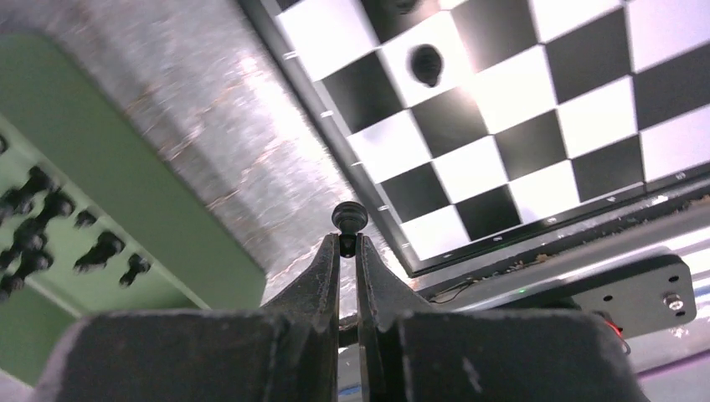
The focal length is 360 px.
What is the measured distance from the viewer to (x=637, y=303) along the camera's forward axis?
25.7 cm

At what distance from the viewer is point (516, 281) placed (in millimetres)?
269

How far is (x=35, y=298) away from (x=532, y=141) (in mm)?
370

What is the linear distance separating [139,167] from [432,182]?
0.160 metres

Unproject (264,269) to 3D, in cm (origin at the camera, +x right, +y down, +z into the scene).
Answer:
(-6.5, 4.9, 26.3)

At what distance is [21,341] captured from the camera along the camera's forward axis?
0.265 metres

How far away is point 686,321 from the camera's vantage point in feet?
0.855

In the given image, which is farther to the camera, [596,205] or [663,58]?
[596,205]

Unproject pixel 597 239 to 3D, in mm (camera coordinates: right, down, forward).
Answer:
(175, 27, 257)

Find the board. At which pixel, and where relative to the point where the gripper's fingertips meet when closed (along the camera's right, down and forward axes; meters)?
(502, 126), offset (0.075, -0.055, 0.027)

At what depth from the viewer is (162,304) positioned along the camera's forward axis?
0.290 m

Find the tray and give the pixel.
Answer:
[109, 185]

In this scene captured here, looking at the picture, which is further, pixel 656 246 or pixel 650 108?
pixel 656 246

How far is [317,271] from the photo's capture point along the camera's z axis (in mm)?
103

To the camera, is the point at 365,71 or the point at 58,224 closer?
the point at 365,71

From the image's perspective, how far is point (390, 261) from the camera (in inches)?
9.76

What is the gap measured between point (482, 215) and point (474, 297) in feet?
0.306

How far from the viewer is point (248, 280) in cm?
24.1

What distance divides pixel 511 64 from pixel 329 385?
0.153 meters
